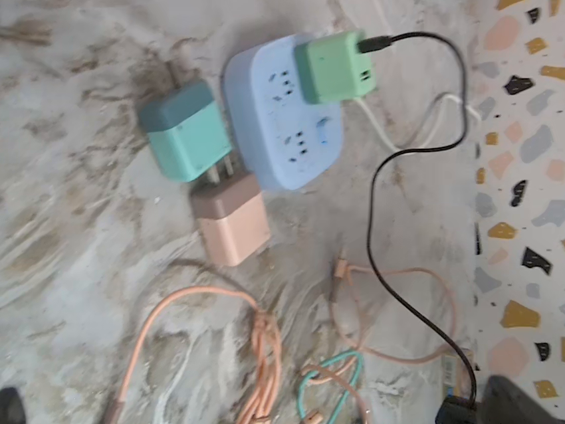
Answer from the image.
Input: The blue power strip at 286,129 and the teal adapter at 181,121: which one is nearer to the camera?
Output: The teal adapter is the nearer one.
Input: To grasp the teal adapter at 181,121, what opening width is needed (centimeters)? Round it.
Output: Probably around 4 centimeters.
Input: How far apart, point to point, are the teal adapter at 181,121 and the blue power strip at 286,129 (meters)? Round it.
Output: Best guess: 0.09 meters.
